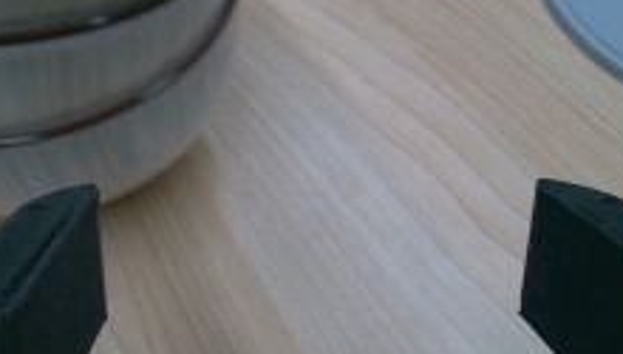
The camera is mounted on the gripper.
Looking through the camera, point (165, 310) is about 17cm away.
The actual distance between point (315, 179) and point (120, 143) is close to 8cm.
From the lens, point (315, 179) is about 20cm away.
